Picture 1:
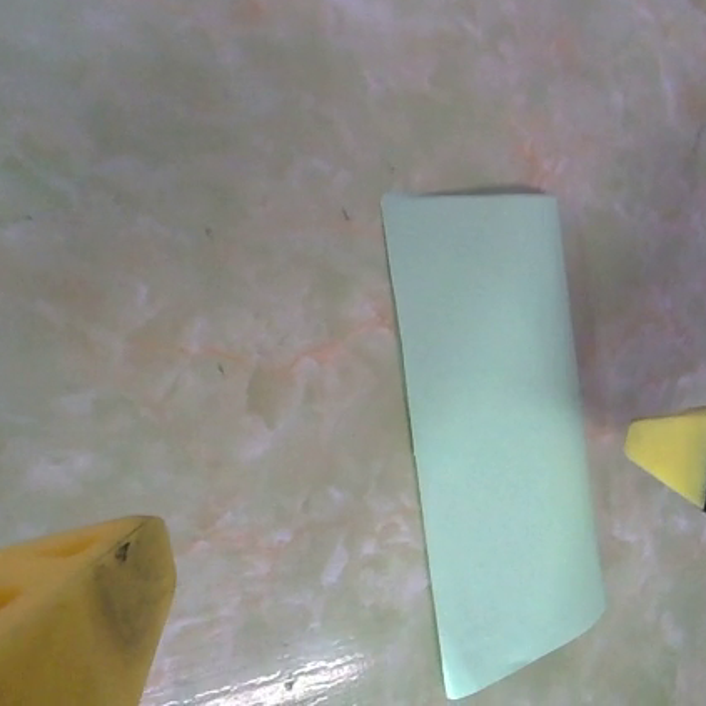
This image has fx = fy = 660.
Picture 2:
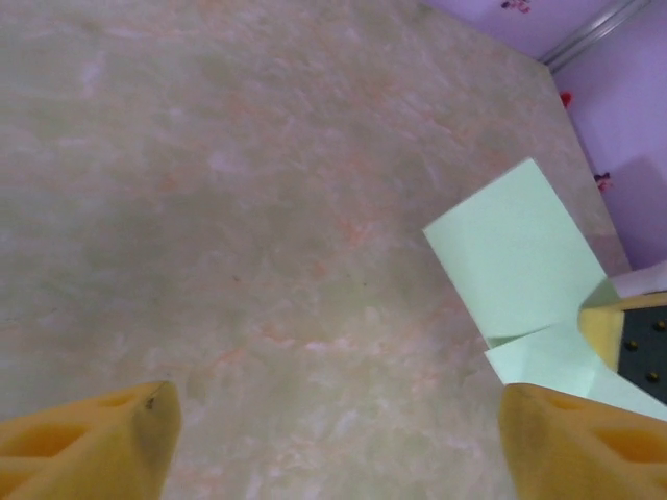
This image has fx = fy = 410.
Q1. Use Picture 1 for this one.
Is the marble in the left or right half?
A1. left

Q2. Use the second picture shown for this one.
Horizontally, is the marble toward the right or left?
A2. left

